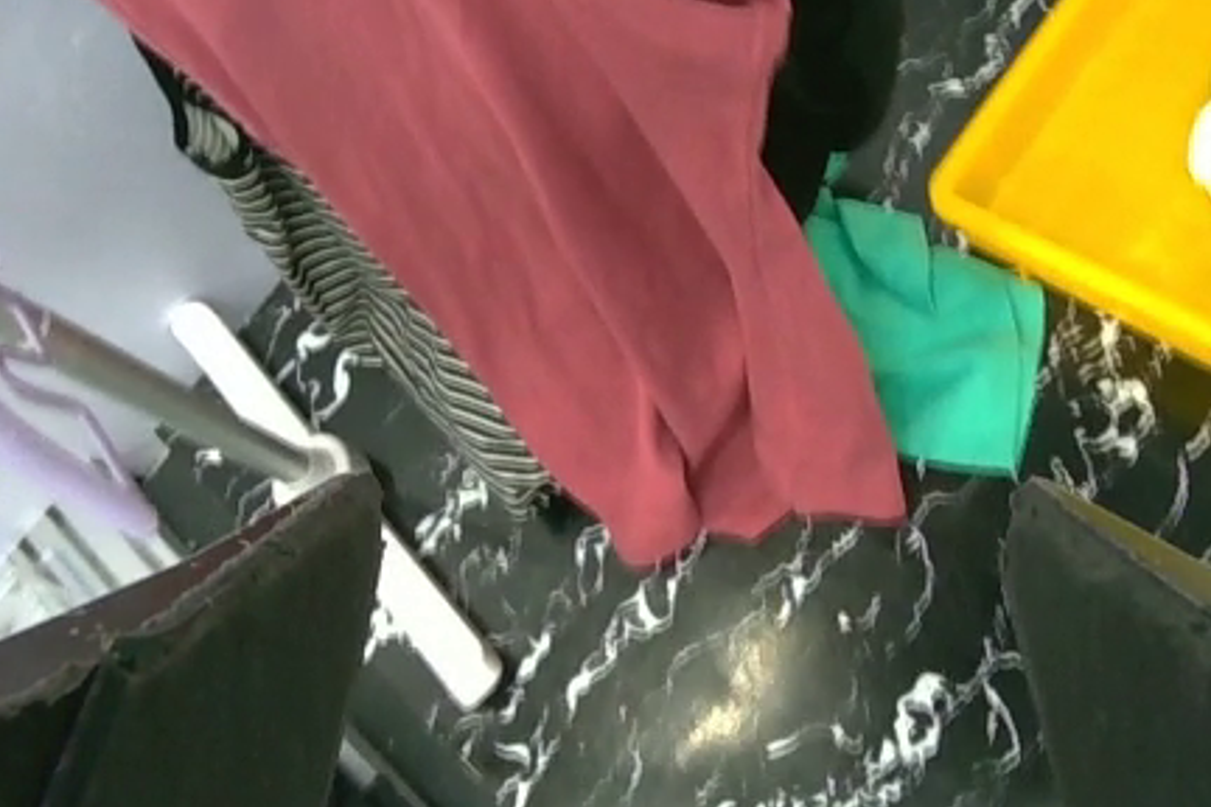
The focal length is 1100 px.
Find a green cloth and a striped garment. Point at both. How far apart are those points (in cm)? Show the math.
Green cloth: at (948, 326), depth ~ 61.2 cm
Striped garment: at (326, 264), depth ~ 65.7 cm
Offset across the image ~ 36.4 cm
Depth offset = 65.7 - 61.2 = 4.5 cm
Distance = sqrt(offset across the image**2 + depth offset**2) = sqrt(36.4**2 + 4.5**2) = 36.7 cm
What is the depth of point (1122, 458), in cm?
57.7
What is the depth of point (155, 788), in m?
0.090
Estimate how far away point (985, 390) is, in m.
0.600
